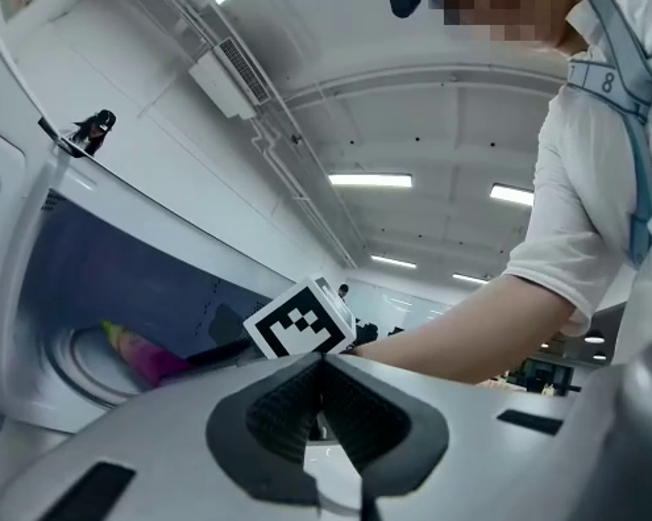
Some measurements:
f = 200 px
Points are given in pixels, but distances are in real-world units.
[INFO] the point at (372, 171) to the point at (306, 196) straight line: 4.2 feet
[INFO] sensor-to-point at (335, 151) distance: 10.7 feet
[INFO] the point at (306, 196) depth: 11.0 feet
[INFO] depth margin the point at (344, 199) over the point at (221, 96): 9.0 feet
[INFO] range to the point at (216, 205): 8.6 feet
